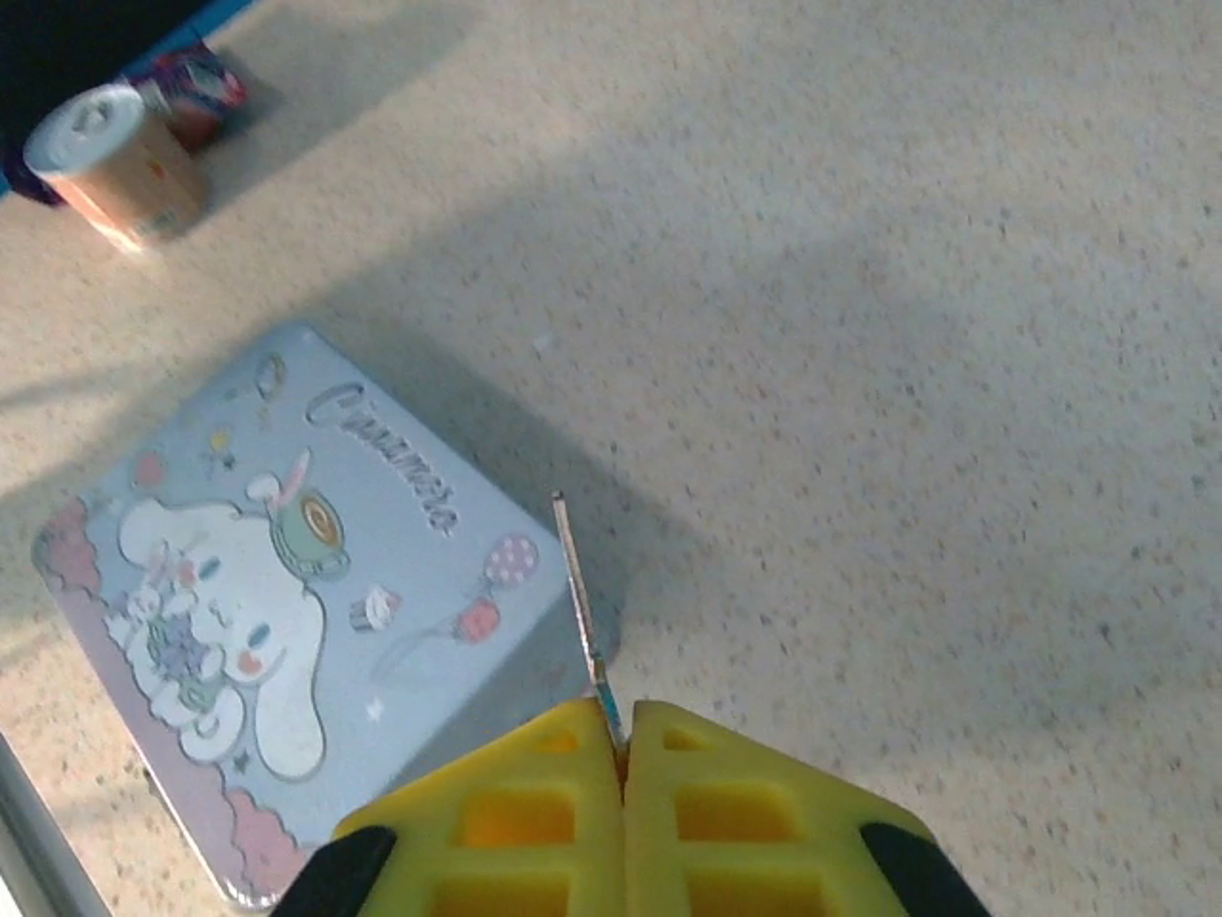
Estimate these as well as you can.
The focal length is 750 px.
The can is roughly 0.098 m across.
